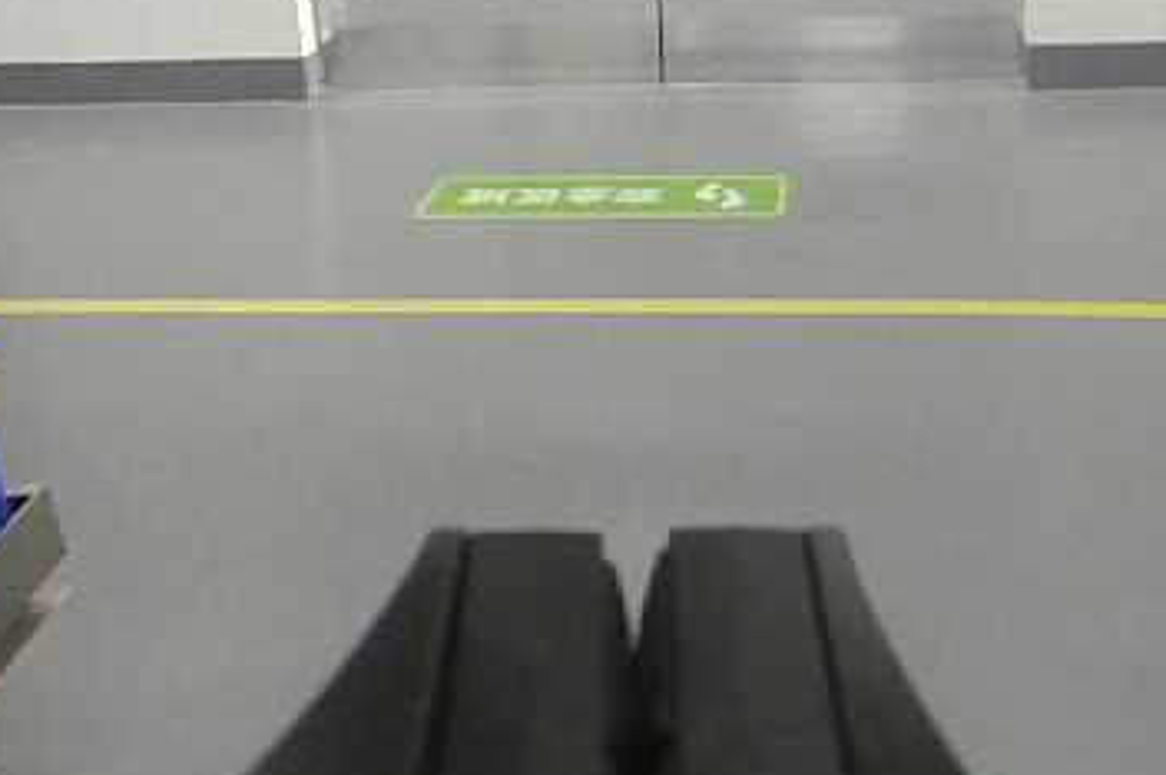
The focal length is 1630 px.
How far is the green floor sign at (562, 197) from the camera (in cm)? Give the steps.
True size: about 72.6 cm
Edges: (428, 197), (786, 197)
Size in the image = 786 - 428 = 358 px
Depth = focal length * true size / size in the image = 1630 * 72.6 / 358 = 330.6 cm
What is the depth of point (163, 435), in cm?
233.4
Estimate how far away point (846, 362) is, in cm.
242.8
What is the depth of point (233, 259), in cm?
303.2
